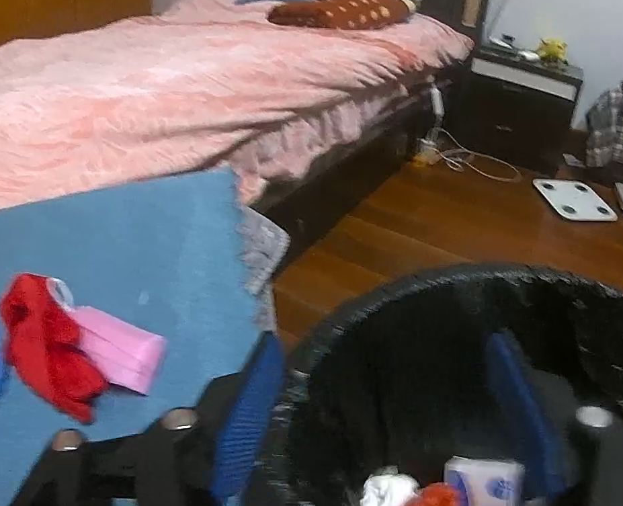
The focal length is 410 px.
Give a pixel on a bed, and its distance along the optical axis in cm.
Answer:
[170, 87], 71.8 cm

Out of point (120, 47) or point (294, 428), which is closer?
point (294, 428)

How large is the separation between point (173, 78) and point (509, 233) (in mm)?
1080

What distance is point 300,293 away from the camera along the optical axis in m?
1.024

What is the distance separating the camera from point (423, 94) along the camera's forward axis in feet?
4.674

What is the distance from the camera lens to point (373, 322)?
10.72 inches

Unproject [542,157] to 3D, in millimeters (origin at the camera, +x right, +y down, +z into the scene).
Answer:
(982, -410, 1541)

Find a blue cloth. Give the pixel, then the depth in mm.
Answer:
[116,242], 359 mm

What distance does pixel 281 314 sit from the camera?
97.4 centimetres

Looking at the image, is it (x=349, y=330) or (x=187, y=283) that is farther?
(x=187, y=283)

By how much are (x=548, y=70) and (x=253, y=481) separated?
1716mm

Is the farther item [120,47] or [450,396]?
[120,47]

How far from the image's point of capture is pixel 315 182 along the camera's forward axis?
1023mm

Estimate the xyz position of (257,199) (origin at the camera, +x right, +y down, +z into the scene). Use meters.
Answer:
(-0.120, -0.115, 0.887)

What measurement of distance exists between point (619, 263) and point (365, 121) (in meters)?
0.962

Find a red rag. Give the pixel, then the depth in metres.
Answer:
[49, 349], 0.227 metres

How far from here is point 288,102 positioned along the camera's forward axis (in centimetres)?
88.1

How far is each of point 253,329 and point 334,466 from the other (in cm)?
11.8

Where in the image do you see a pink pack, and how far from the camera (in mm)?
(123, 356), 236 mm

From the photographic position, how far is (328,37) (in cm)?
119.9

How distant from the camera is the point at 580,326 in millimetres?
285
